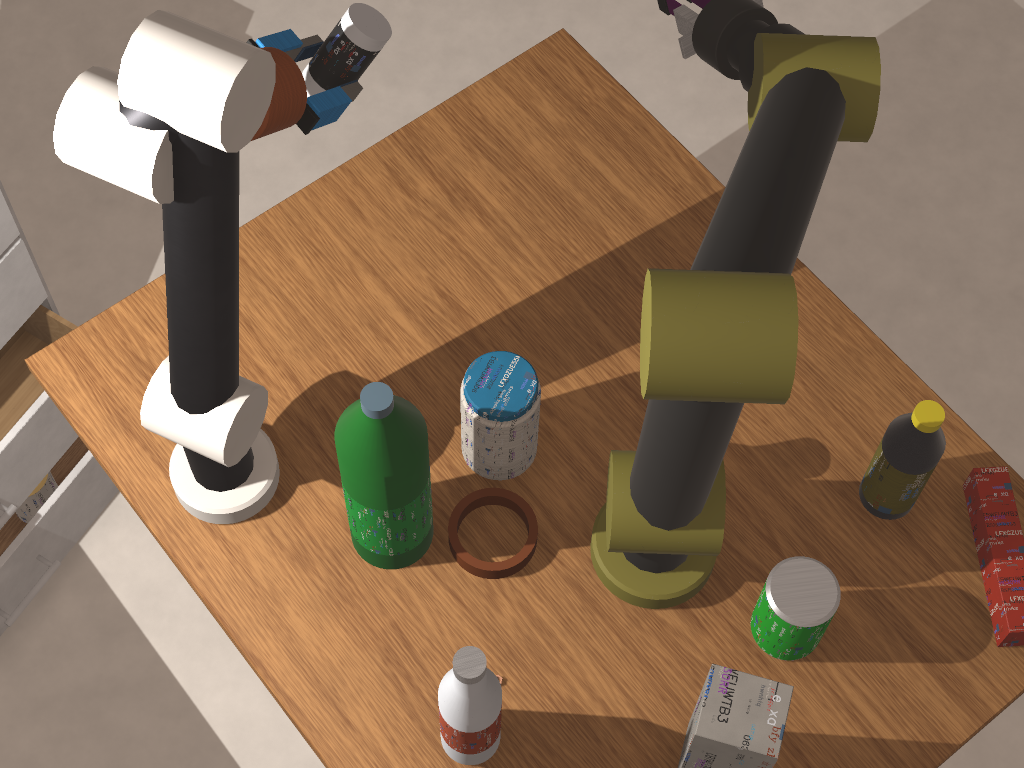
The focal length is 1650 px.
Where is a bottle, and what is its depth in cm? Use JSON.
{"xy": [385, 477], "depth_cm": 154.2}
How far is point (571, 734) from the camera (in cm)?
166.7
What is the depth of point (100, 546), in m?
2.539
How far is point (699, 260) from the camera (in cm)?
131.8
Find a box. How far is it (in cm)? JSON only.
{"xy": [998, 549], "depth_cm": 172.1}
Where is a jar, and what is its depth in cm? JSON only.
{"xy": [500, 415], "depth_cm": 166.3}
